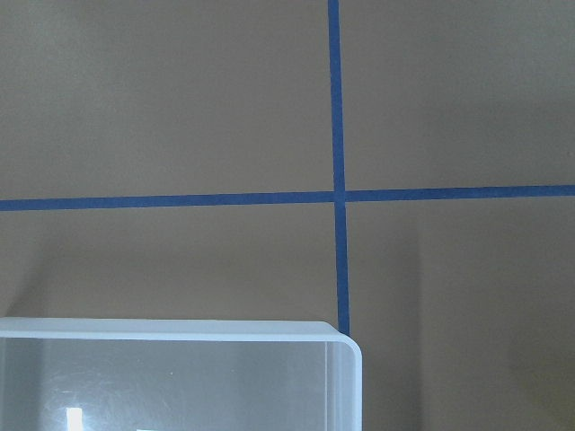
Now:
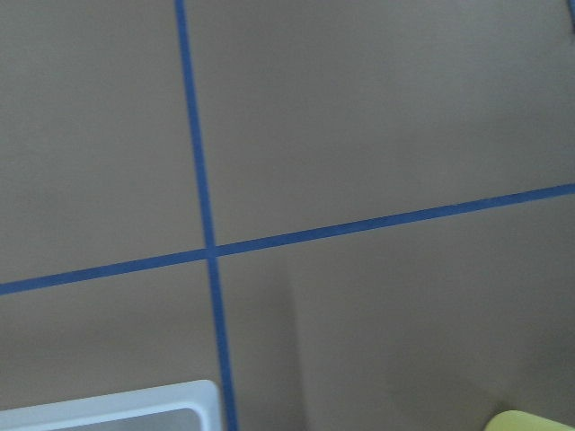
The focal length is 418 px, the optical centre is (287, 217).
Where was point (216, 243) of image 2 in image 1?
[346, 188]
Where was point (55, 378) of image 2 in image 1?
[172, 298]
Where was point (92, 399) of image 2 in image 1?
[207, 323]
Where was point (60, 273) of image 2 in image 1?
[188, 195]
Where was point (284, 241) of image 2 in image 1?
[417, 196]
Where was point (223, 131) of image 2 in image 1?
[367, 73]
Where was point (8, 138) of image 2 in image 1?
[148, 52]
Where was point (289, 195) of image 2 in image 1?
[428, 149]
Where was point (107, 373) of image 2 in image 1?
[224, 300]
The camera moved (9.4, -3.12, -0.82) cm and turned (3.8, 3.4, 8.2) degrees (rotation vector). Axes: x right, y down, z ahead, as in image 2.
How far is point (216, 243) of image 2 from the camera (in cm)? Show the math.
Same point in image 1: (346, 188)
Lens distortion: small
With the camera's turn undone = (346, 188) rotated by (-3.8, -3.4, -8.2) degrees = (318, 210)
Shift in x = 318 - 216 = 102 px
Pixels from centre = 318 - 287 = 31 px
Depth = (focal length * move right - pixels from centre * move ahead) / shift = (418 * 9.4 - 31 * (-0.82)) / 102 = (3929.2 - (-25.42)) / 102 = 3954.62 / 102 = 38.8 cm
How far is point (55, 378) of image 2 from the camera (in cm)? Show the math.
Same point in image 1: (172, 298)
Lens distortion: small
With the camera's turn undone = (172, 298) rotated by (-3.8, -3.4, -8.2) degrees = (158, 347)
Shift in x = 158 - 55 = 103 px
Pixels from centre = 158 - 287 = -129 px
Depth = (focal length * move right - pixels from centre * move ahead) / shift = (418 * 9.4 - (-129) * (-0.82)) / 103 = (3929.2 - 105.78) / 103 = 3823.42 / 103 = 37.1 cm
